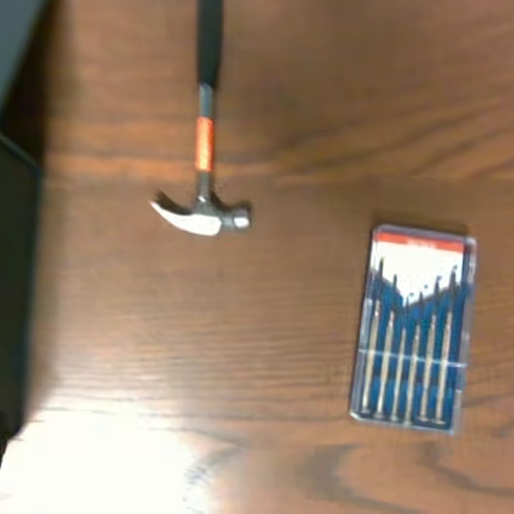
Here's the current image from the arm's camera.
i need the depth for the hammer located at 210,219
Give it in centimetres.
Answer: 32.2
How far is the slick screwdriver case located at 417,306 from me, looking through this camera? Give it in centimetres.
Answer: 31.9
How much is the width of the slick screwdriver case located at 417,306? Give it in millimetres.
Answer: 74
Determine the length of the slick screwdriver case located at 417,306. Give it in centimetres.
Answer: 13.5
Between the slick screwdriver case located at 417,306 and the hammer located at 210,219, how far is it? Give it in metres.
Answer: 0.155
